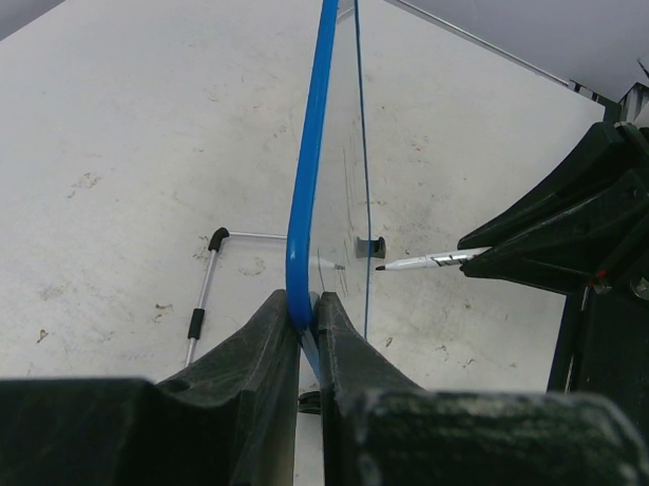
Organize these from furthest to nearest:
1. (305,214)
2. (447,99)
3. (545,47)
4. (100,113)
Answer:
1. (545,47)
2. (447,99)
3. (100,113)
4. (305,214)

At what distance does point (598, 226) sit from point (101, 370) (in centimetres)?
37.4

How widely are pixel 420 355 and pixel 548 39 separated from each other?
585mm

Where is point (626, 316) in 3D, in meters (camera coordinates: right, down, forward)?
(0.325, 0.080, 0.488)

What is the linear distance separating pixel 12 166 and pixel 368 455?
0.526m

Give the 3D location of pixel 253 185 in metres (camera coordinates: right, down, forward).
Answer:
(-0.075, -0.062, 0.487)

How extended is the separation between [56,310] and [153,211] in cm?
12.5

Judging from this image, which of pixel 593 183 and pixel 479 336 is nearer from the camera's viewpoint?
pixel 593 183

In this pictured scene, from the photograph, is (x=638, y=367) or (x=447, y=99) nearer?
(x=638, y=367)

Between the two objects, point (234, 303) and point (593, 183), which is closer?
point (593, 183)

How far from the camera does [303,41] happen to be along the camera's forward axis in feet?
2.039

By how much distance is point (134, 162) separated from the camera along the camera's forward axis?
0.473 m

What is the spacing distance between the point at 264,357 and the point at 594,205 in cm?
25.0

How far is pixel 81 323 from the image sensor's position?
383 mm

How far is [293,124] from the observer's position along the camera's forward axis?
0.541 m

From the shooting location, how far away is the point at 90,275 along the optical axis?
1.329ft

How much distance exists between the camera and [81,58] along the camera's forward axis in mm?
533

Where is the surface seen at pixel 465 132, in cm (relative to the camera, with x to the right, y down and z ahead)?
(18.2, -14.3, 59.1)

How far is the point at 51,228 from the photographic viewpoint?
0.421m

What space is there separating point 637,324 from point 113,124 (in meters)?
0.605

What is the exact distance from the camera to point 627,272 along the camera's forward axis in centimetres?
29.0

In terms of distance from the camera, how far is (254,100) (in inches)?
21.60

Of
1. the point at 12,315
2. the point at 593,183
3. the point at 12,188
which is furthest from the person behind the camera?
the point at 12,188
